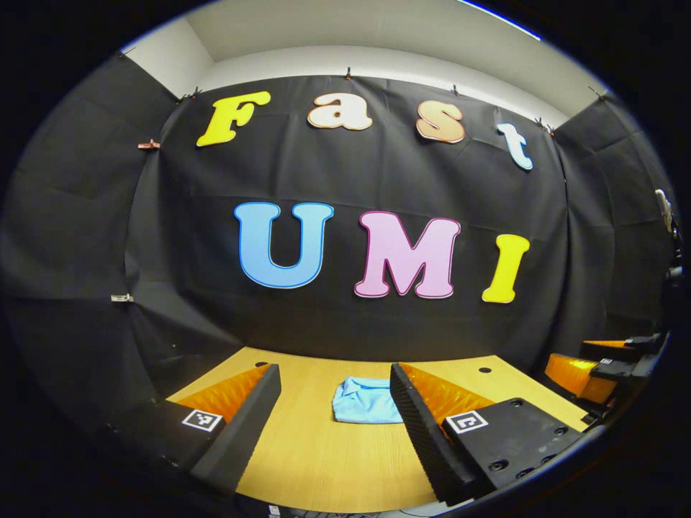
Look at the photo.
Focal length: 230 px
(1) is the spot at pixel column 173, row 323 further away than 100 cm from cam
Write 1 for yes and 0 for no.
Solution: 0
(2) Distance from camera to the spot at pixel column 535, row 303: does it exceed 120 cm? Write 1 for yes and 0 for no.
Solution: 0
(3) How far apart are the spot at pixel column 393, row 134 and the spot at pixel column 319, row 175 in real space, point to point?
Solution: about 34.9 cm
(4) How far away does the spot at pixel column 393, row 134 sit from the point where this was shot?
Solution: about 77.0 cm
